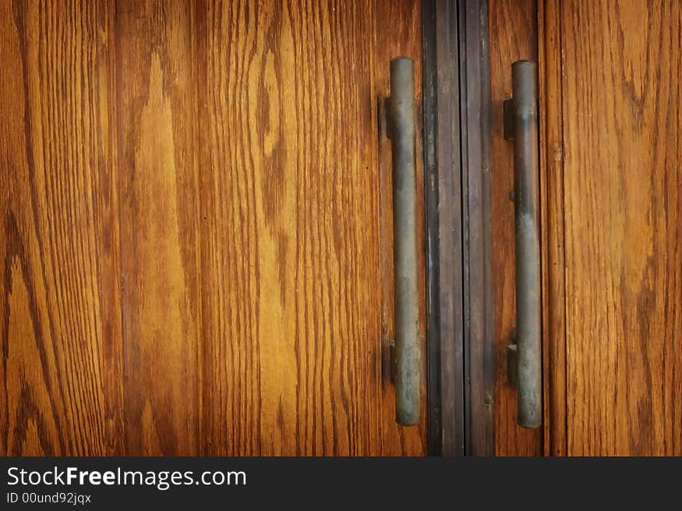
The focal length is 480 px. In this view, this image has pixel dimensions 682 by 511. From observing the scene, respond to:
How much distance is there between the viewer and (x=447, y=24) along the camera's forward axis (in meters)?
0.50

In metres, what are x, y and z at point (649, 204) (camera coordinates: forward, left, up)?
(0.49, -0.31, 0.05)

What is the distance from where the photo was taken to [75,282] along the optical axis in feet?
1.63

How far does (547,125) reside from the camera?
50cm

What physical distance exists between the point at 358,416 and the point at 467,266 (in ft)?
0.65

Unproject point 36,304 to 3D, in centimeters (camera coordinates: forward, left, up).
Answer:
(50, 32, -5)

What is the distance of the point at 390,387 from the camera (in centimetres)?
51

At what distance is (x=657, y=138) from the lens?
1.58 feet

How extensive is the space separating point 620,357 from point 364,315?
0.88 feet

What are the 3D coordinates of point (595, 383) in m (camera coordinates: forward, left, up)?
(0.50, -0.27, -0.13)

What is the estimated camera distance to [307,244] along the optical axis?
19.8 inches

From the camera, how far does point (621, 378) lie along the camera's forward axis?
50 cm

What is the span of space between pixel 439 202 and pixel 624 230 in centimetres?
19

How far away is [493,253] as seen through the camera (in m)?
0.51

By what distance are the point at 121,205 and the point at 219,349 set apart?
0.60 feet

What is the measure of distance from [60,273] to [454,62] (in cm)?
46

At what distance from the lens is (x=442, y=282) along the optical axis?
1.65 ft

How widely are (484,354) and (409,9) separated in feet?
1.23
